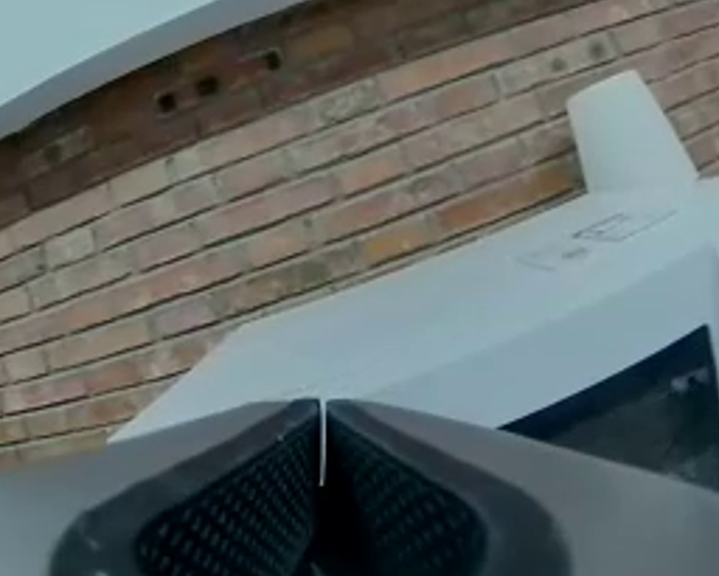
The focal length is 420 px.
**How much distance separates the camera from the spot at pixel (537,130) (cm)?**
63

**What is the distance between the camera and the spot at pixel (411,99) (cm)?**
63

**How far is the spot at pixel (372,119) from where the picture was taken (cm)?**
63

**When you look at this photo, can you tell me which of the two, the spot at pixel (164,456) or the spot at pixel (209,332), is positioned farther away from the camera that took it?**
spot at pixel (209,332)

